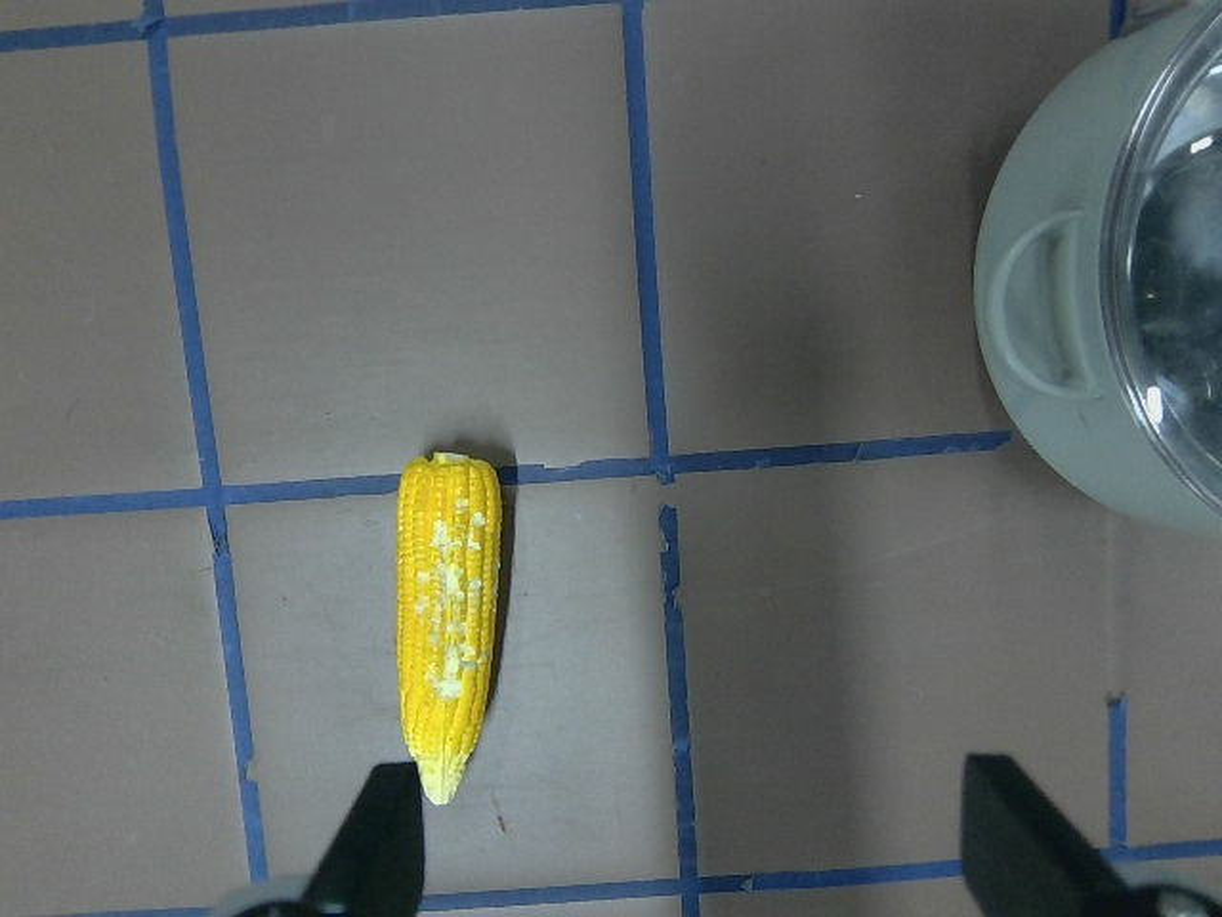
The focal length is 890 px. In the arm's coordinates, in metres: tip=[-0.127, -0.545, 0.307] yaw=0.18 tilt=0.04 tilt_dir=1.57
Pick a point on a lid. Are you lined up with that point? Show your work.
Lid: pixel (1165, 201)
Going straight down, the gripper lands at: (640, 527)
Error right in the picture: about 0.246 m
Error up in the picture: about 0.155 m
Picture right, in the arm's axes = (cos(yaw), sin(yaw)) = (cos(0.18), sin(0.18)) = (0.984, 0.179)
Picture up, in the arm's axes = (-sin(yaw), cos(yaw)) = (-0.179, 0.984)
Move = error right * picture right + error up * picture up = 0.246 * (0.984, 0.179) + 0.155 * (-0.179, 0.984) = (0.214, 0.197) m
New position = tip + move = (-0.127, -0.545) + (0.214, 0.197) = (0.087, -0.348) m
Length of the move = sqrt(0.214^2 + 0.197^2) = 0.291 m
Lined up (within 0.02 m)? 0.291 >= 0.02, so no
